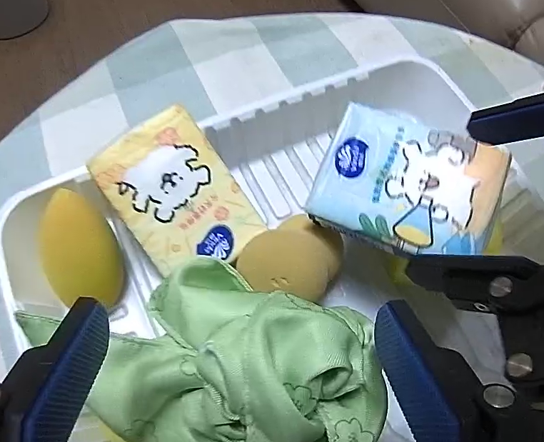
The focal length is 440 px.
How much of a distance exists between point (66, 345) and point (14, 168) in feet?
0.625

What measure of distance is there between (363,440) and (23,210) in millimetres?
181

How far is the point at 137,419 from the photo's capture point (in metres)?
0.141

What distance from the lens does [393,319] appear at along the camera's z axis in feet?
0.350

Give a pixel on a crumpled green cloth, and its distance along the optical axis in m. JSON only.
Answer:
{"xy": [258, 378], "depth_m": 0.116}

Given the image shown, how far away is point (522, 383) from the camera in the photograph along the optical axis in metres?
0.102

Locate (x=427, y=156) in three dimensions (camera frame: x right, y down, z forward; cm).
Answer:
(6.3, -2.5, 16.9)

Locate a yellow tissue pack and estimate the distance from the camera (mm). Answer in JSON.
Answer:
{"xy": [165, 193], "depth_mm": 187}

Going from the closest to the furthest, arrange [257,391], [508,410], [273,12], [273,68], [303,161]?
[508,410], [257,391], [303,161], [273,68], [273,12]

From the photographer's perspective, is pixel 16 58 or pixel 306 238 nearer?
pixel 306 238

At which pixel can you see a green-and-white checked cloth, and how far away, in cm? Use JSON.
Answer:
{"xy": [72, 136], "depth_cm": 24.5}

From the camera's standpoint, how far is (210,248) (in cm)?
19.1

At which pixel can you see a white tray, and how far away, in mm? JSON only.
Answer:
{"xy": [318, 93], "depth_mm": 237}

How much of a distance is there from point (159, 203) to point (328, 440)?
11.8 cm

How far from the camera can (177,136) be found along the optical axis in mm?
190

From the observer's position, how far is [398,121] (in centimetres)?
17.6

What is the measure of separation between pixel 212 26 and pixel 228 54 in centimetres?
3.1

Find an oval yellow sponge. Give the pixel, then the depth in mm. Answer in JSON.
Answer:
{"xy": [79, 250], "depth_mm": 180}

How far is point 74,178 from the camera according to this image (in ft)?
0.656

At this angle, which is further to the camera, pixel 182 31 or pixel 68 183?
pixel 182 31

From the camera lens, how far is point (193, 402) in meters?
0.140

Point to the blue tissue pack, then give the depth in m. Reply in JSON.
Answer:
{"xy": [408, 186], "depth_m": 0.169}

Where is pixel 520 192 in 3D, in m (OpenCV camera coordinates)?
(0.143, -0.014, 0.224)
